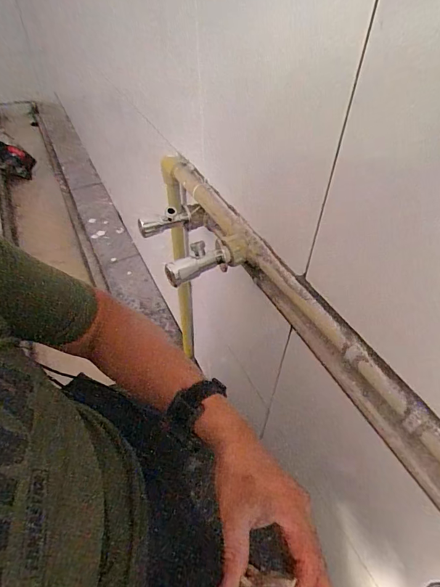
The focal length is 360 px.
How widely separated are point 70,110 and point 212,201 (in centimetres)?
223.3

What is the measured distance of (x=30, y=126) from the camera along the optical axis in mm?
2374

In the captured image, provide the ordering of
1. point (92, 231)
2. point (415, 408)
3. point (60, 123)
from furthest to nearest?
point (60, 123) > point (92, 231) > point (415, 408)

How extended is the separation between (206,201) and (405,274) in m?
0.305

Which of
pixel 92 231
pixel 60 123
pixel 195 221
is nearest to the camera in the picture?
pixel 195 221

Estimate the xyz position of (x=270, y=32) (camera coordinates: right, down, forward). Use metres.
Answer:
(0.083, -0.424, 0.591)

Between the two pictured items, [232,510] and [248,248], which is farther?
[248,248]

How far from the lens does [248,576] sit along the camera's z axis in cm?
29.6

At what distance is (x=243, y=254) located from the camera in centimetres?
48.3

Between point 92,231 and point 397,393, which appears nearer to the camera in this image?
point 397,393

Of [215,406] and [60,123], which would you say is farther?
[60,123]

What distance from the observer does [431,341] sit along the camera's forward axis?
1.662ft

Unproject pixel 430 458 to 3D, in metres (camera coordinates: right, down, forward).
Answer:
(0.182, 0.143, 0.315)

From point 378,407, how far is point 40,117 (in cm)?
266.8

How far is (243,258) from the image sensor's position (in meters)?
0.480

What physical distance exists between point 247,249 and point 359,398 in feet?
0.735

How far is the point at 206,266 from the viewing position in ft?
1.544

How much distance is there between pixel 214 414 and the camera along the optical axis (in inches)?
14.32

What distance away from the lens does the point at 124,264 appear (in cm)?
127.2

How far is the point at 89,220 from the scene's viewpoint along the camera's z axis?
1.423m

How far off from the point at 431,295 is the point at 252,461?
33.2 cm

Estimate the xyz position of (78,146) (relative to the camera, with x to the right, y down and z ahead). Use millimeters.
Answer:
(-888, -923, 2285)

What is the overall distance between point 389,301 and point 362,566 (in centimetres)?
36.5
